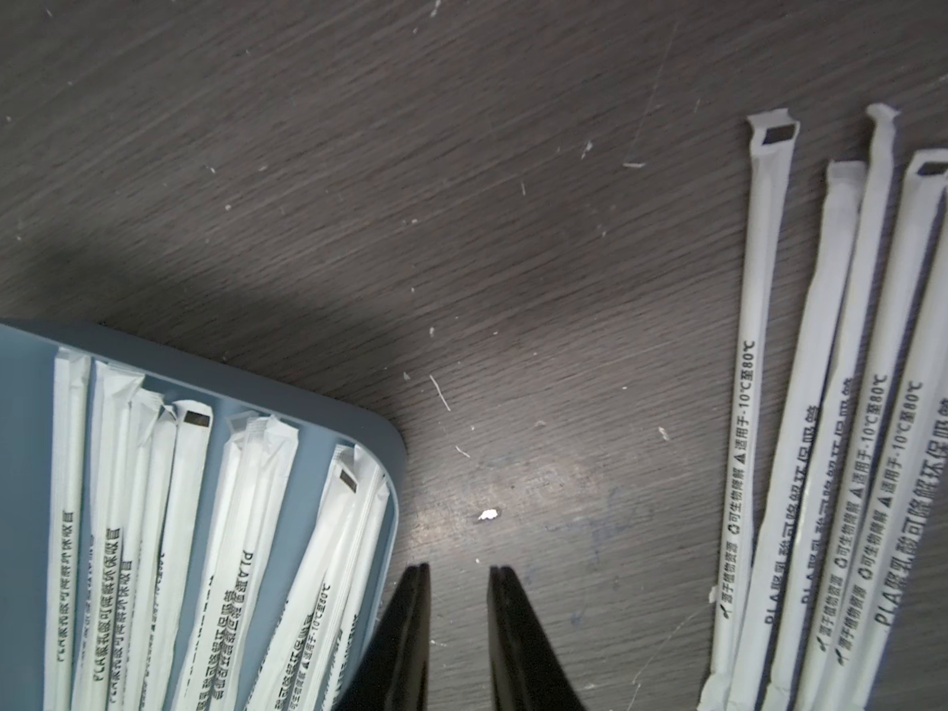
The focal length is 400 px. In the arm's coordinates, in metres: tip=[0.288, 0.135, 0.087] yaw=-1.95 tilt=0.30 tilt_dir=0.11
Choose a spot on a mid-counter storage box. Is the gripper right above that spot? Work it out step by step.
Mid-counter storage box: at (3, 677)
Where the gripper would land: (500, 446)
Offset right in the image ≈ -0.238 m
Offset up in the image ≈ -0.115 m
Image right, in the arm's axes = (cos(yaw), sin(yaw)) = (cos(-1.95), sin(-1.95)) = (-0.370, -0.929)
Image up, in the arm's axes = (-sin(yaw), cos(yaw)) = (0.929, -0.370)
Move = offset right * image right + offset up * image up = -0.238 * (-0.370, -0.929) + (-0.115) * (0.929, -0.370) = (-0.019, 0.264) m
New position = tip + move = (0.288, 0.135) + (-0.019, 0.264) = (0.269, 0.399) m
Length of the move = sqrt((-0.019)^2 + 0.264^2) = 0.265 m
Lined up (within 0.02 m)? 0.265 >= 0.02, so no
